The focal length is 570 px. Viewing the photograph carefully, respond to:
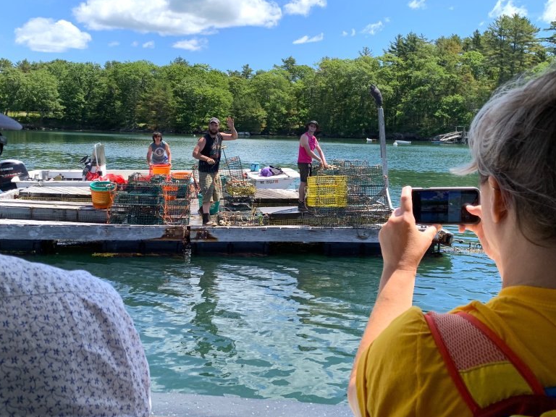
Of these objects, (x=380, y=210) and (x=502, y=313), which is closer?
(x=502, y=313)

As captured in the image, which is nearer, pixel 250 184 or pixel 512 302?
pixel 512 302

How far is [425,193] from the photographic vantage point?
1.73 meters

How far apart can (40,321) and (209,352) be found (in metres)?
7.07

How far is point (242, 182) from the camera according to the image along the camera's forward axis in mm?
15509

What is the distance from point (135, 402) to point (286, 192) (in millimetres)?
16745

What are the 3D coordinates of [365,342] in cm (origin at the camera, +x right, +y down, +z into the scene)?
(20, 30, 130)

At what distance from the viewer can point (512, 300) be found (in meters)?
1.09

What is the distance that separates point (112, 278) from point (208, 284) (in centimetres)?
212

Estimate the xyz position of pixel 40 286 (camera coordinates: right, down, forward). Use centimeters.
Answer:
(-49, 16, 116)

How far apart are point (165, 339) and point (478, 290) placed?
6.54m

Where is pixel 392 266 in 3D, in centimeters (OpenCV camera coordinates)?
(30, 15, 148)

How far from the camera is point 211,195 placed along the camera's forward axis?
13.7m

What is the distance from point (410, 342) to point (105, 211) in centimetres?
1359

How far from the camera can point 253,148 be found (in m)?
64.9

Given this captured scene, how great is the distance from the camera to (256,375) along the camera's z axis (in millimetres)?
7255

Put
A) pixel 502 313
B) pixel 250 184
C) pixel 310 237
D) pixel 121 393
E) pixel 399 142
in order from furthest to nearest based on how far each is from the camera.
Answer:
pixel 399 142 > pixel 250 184 > pixel 310 237 > pixel 121 393 > pixel 502 313

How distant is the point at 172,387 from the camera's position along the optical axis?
686 centimetres

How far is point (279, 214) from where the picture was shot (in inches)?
569

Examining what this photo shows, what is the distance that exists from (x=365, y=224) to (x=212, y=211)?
389cm

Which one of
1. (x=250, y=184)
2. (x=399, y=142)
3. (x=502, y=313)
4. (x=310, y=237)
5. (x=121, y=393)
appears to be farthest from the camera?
(x=399, y=142)

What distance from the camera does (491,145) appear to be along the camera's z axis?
1172 mm

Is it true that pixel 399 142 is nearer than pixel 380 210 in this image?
No
